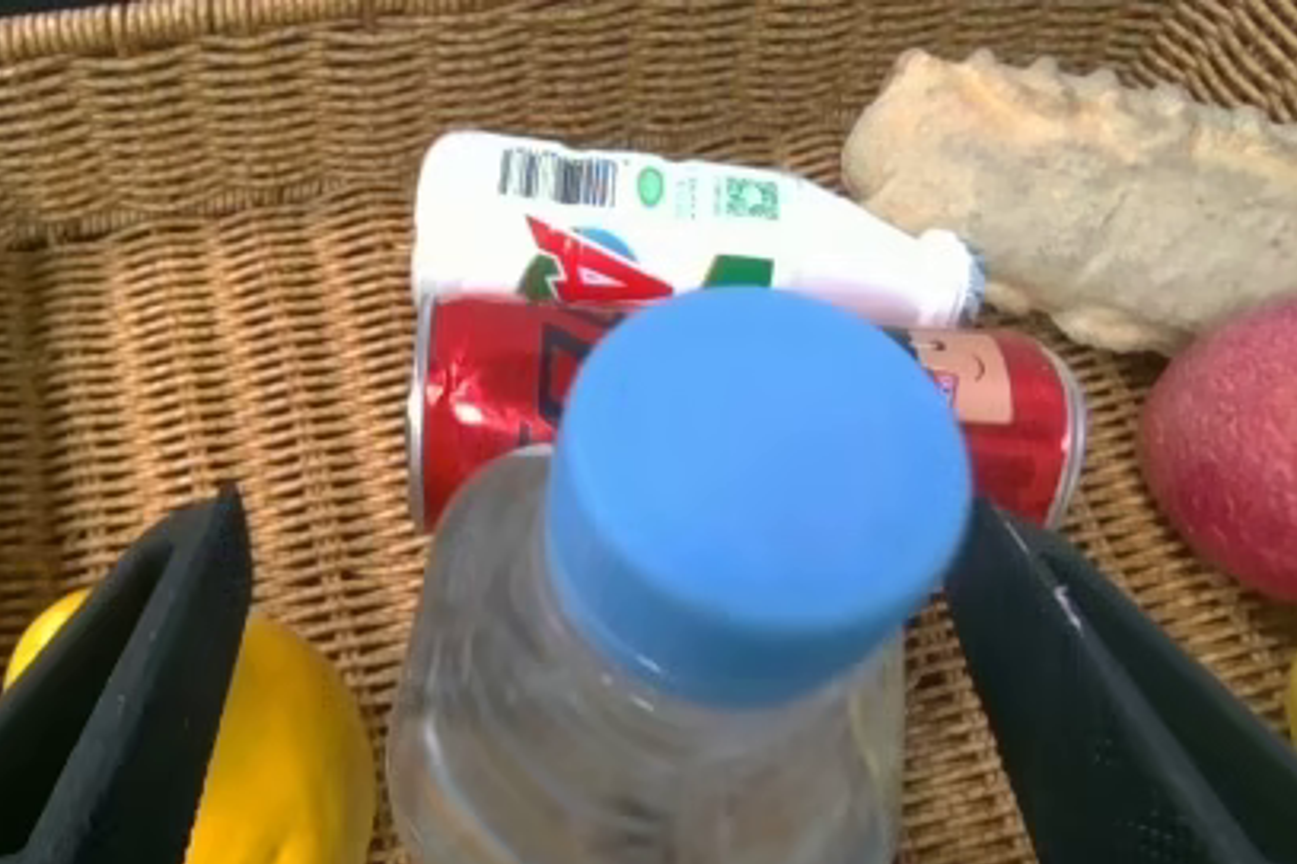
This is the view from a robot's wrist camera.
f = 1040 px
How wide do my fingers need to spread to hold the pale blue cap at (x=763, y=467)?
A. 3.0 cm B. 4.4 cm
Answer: A. 3.0 cm
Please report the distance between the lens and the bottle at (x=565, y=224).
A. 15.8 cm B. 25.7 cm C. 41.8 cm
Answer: B. 25.7 cm
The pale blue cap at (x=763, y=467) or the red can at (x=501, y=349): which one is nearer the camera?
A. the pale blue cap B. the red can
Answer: A. the pale blue cap
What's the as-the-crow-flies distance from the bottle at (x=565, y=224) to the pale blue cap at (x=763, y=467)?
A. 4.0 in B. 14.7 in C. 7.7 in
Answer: C. 7.7 in
